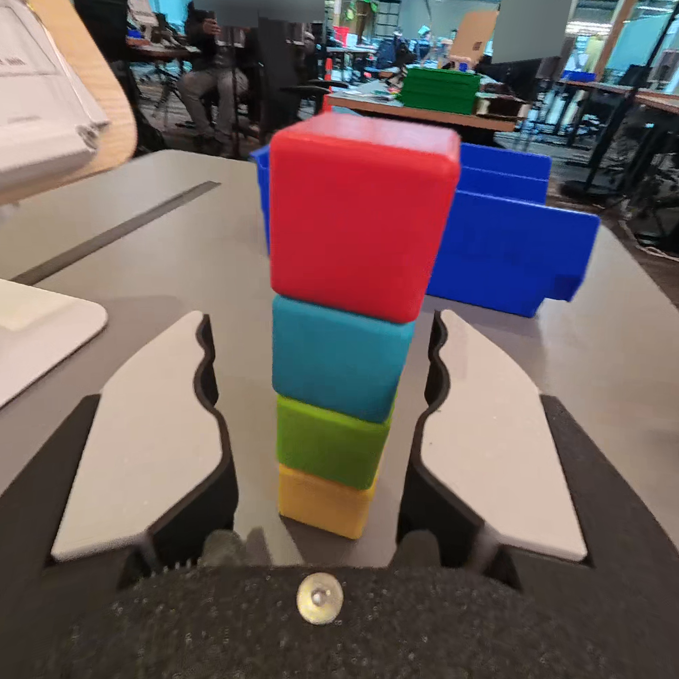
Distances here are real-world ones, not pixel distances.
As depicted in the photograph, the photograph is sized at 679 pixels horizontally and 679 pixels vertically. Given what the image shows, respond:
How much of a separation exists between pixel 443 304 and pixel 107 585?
13.22 inches

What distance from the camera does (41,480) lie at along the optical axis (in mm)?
66

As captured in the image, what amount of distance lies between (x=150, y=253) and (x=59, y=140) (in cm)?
19.6

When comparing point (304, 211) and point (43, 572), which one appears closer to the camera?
point (43, 572)

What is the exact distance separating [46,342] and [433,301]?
0.313 meters

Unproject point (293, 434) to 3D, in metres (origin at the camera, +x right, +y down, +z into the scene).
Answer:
(-0.018, 0.036, 0.141)

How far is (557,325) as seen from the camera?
1.142ft

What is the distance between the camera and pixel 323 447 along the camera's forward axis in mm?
140

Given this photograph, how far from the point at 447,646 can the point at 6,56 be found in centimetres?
29.1

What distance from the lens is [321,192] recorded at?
0.086 meters

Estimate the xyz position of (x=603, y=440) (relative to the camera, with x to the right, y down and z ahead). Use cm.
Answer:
(16.8, 6.4, 24.6)

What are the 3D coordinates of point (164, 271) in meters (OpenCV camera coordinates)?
(-0.166, -0.064, 0.347)

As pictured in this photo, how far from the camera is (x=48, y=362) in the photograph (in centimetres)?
23.6

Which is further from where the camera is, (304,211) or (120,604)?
(304,211)

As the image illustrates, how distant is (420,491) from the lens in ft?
0.234

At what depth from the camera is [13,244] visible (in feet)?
1.166

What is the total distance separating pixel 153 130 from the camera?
292.3cm

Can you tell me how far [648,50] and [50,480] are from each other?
24.328 feet

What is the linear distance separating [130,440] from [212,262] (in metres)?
0.324

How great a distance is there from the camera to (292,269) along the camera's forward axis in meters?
0.100
